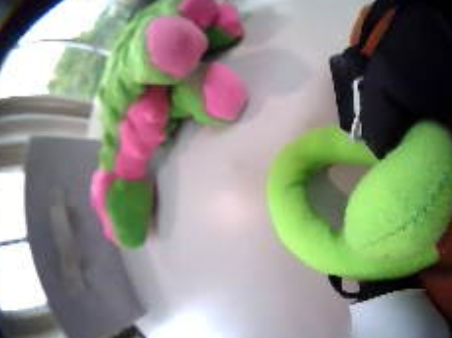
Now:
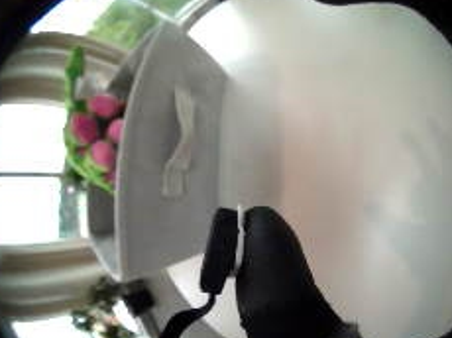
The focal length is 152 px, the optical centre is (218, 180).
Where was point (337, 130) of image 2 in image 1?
[179, 191]
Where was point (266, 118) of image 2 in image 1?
hidden
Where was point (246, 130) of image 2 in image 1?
hidden
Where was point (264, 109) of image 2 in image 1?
hidden
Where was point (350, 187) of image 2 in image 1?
[205, 278]
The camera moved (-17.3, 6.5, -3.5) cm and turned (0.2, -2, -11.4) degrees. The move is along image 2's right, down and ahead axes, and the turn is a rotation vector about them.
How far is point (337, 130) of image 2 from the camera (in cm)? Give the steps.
Same point in image 1: (179, 191)
Lens distortion: too large to triangulate
Estimated depth ≈ 15.2 cm
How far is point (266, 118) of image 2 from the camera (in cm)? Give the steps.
Same point in image 1: hidden, so can't triangulate
Estimated depth ≈ 21.1 cm
